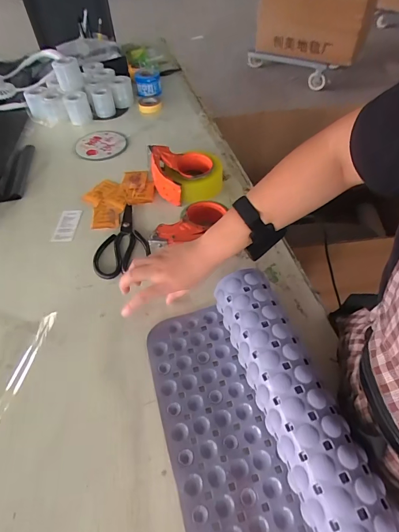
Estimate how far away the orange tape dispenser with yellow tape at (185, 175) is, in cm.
74.1
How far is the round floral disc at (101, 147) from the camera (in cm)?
88.0
